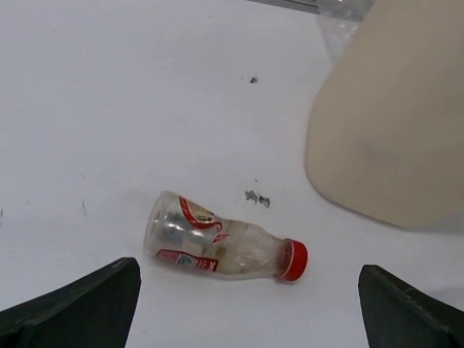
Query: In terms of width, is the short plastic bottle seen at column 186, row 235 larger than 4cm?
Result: yes
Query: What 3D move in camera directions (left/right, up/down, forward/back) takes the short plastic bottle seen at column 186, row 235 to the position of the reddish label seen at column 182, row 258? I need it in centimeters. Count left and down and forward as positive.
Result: (0.6, 2.0, 1.2)
